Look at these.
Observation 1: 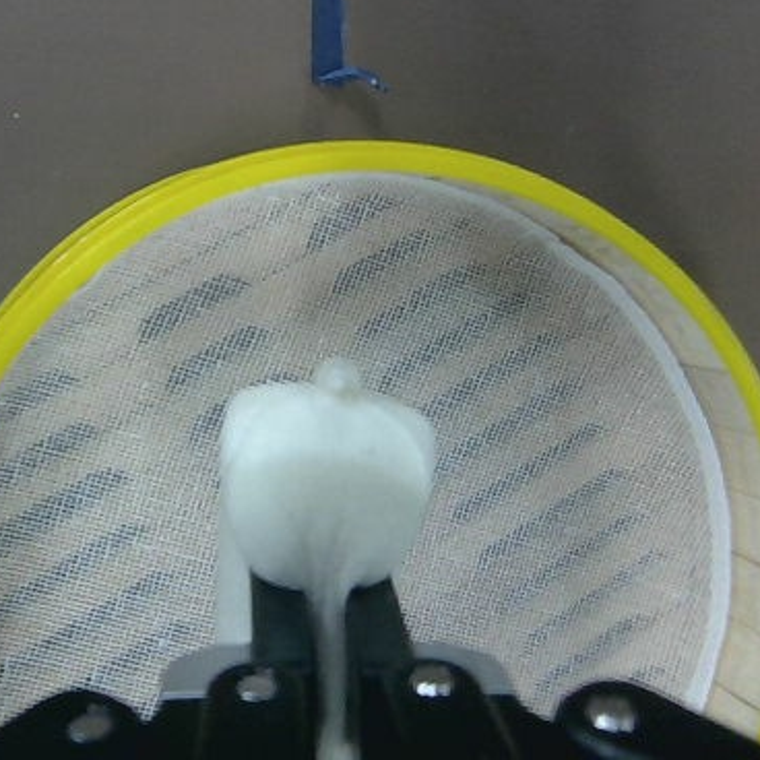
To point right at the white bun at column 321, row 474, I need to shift 0.1 cm right and 2.2 cm up.
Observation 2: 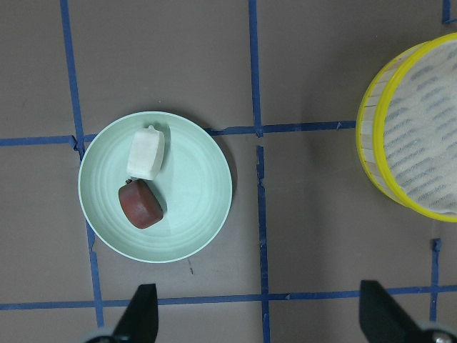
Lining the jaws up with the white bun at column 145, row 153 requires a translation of 12.1 cm left and 5.3 cm up.
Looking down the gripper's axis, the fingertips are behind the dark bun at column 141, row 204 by 25.8 cm.
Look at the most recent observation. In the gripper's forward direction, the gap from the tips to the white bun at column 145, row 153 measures 26.0 cm.
